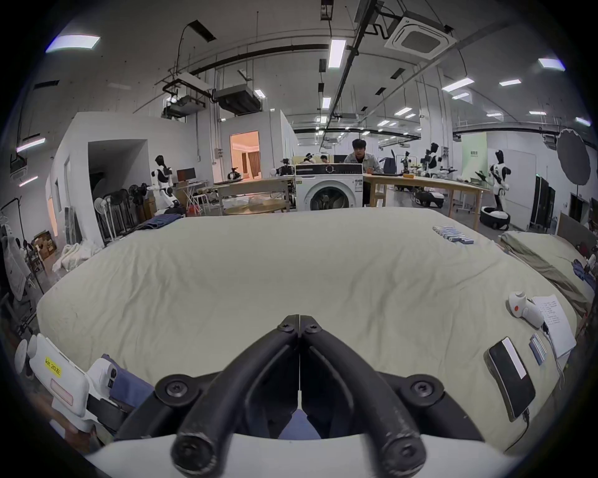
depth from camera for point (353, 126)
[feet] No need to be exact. 24 ft
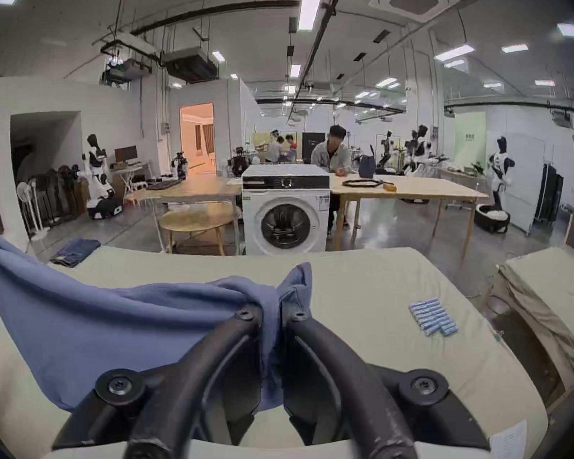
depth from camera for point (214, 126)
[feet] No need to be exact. 18 ft
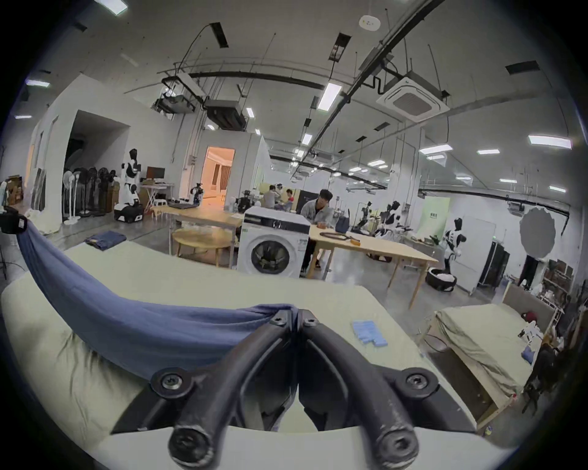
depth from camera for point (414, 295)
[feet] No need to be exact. 6 ft
